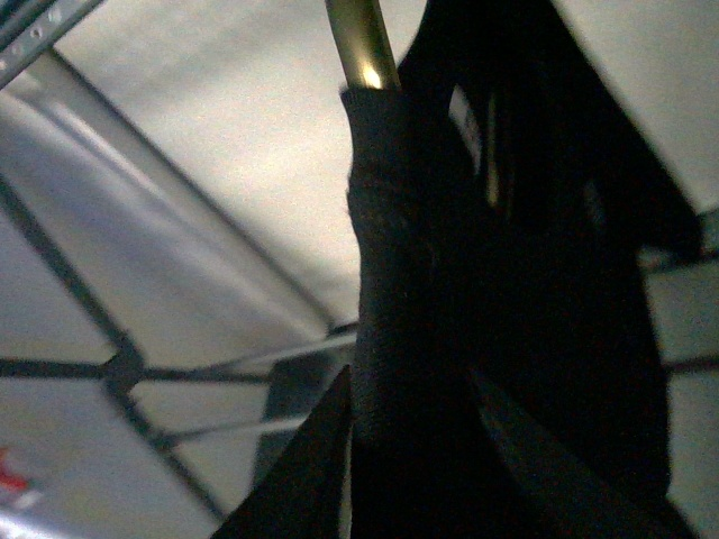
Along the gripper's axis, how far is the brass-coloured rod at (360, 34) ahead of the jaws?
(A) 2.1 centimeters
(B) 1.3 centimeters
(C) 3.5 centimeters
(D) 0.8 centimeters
C
